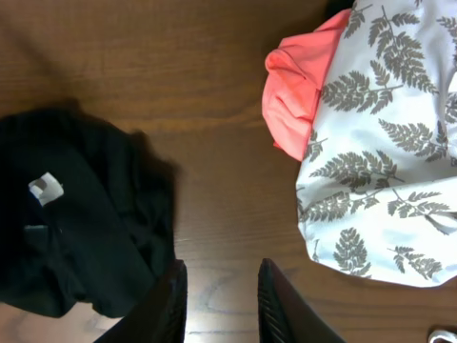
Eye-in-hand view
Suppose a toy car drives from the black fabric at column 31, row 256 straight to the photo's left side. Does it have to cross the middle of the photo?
no
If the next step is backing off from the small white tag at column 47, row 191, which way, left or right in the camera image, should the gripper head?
right
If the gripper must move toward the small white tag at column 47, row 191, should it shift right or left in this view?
left
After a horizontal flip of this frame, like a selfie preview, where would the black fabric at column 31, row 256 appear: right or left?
right
